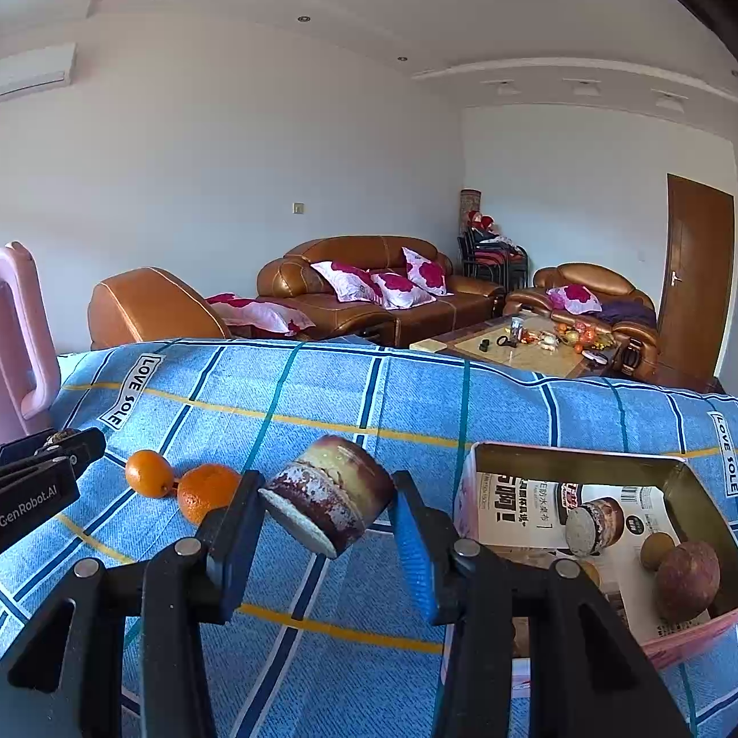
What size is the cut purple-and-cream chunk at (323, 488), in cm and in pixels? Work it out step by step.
Physical span ≈ 3.0 cm
Endpoints: (294, 461), (367, 529)
Span in pixels = √((367 − 294)² + (529 − 461)²) = 100 px
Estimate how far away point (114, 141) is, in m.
1.455
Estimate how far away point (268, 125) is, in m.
2.038
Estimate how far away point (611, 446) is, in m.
0.219
